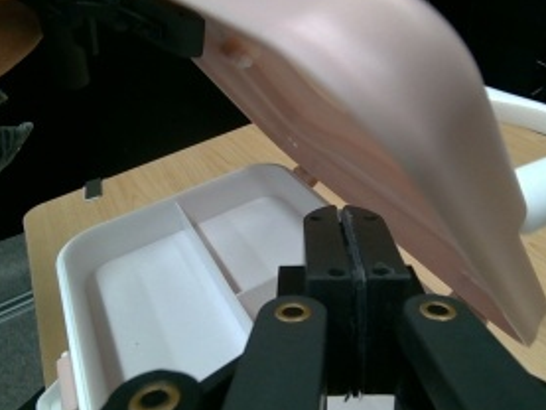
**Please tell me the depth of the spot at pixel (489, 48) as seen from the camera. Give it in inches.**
64.3 inches

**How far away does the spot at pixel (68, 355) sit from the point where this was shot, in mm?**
207 millimetres

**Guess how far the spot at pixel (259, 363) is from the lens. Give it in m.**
0.059 metres

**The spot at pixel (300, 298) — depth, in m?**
0.074 metres

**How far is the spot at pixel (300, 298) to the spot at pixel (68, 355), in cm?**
17.6 centimetres

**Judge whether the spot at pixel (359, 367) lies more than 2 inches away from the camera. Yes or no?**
Yes

